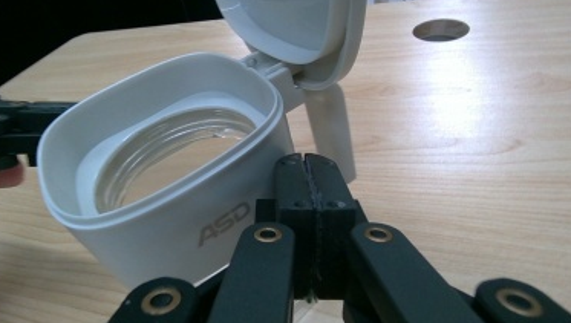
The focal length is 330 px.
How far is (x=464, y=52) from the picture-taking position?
0.288 metres

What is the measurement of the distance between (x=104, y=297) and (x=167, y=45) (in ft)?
1.170

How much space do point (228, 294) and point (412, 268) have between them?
3.4 centimetres

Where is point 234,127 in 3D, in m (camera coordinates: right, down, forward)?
(-0.025, -0.017, 0.164)

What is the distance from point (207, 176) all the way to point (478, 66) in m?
0.266

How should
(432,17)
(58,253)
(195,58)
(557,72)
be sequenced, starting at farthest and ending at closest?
(432,17) → (557,72) → (58,253) → (195,58)

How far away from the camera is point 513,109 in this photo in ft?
0.743

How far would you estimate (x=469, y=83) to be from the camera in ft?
0.843

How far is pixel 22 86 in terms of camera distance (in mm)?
447

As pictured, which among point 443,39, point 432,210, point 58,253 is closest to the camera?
point 432,210

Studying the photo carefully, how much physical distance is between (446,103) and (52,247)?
0.292m

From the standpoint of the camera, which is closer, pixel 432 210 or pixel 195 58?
pixel 195 58

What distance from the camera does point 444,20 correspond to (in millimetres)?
339

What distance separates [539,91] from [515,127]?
4.6 centimetres

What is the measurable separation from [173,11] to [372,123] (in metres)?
1.264

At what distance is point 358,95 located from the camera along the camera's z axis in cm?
27.3

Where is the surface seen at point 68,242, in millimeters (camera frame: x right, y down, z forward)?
(-146, 54, 217)

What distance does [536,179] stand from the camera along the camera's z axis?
0.183 metres

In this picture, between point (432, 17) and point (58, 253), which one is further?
point (432, 17)

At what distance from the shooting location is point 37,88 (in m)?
0.432

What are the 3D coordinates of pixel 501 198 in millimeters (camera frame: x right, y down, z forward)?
(115, 20, 179)

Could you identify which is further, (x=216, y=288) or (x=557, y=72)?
(x=557, y=72)

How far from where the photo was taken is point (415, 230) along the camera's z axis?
17.6 cm
